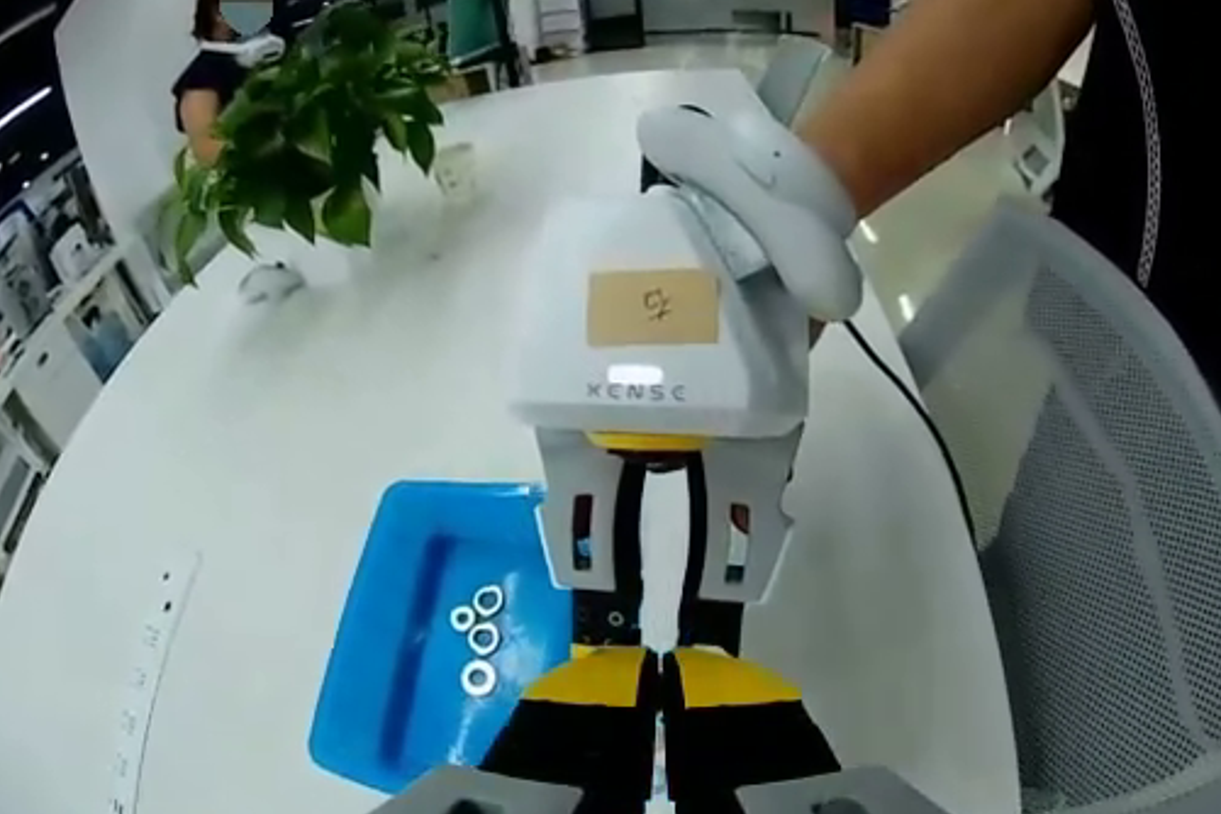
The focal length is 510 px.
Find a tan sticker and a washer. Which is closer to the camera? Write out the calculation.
Tan sticker: at (664, 305), depth ~ 10.0 cm
Washer: at (481, 681), depth ~ 23.5 cm
Comparison: 10.0 < 23.5
Closer: tan sticker
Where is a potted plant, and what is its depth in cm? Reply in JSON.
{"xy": [349, 84], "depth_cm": 38.5}
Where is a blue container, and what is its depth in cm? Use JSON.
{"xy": [398, 717], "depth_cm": 21.7}
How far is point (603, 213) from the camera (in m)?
0.107
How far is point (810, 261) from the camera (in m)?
0.097
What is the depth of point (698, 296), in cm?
9.9
